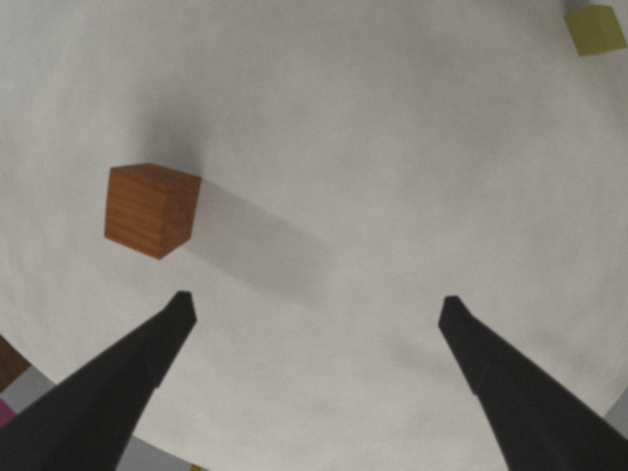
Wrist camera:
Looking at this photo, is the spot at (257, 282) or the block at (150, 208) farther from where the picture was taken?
spot at (257, 282)
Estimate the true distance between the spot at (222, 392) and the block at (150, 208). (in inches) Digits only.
5.5
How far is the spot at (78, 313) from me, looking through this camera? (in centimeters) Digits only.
16.7
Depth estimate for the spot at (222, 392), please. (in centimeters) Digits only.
17.6
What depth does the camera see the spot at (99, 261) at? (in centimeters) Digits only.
15.3
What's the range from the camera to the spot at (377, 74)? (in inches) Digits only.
4.7
